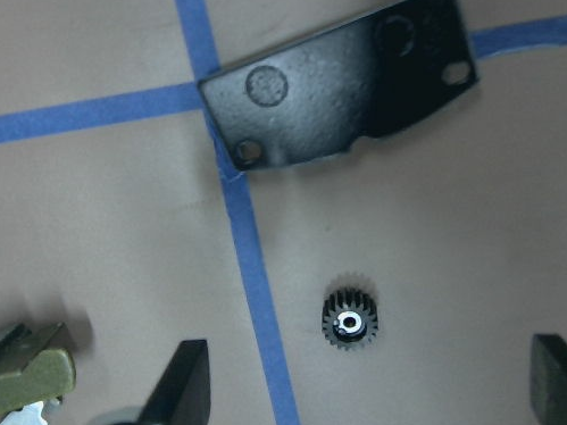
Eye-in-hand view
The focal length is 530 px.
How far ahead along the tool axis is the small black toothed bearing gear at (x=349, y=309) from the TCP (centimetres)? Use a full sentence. The small black toothed bearing gear at (x=349, y=309) lies ahead of the gripper tips, along the gripper axis, by 4.1 cm.
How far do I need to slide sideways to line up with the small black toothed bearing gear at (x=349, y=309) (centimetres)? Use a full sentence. Measured sideways from the fingers, the position of the small black toothed bearing gear at (x=349, y=309) is 0.4 cm left.
